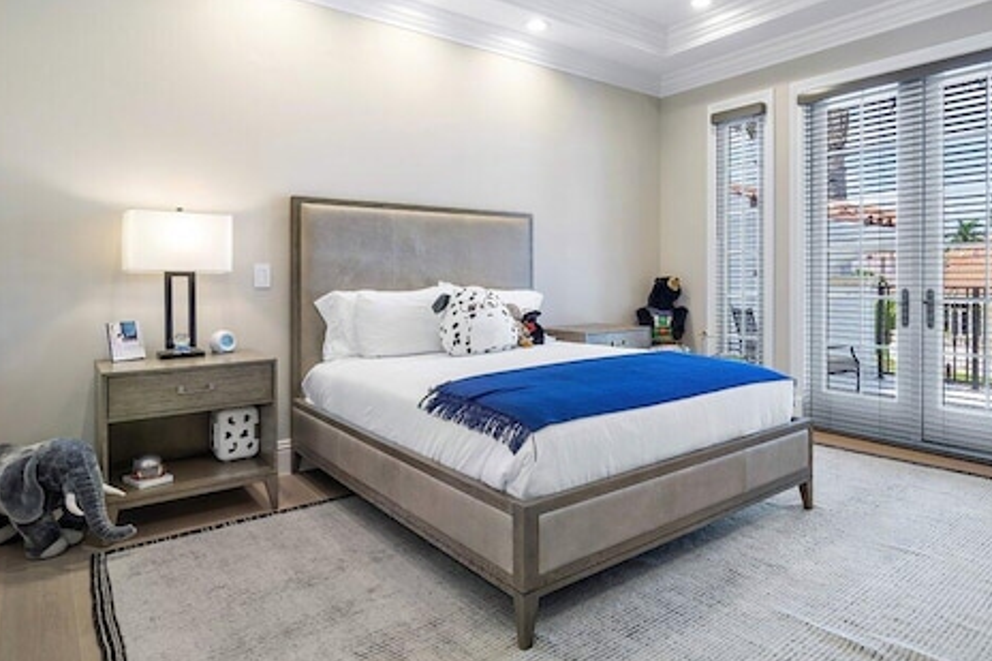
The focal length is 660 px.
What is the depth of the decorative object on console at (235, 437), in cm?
321.3
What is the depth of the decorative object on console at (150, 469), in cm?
286.5
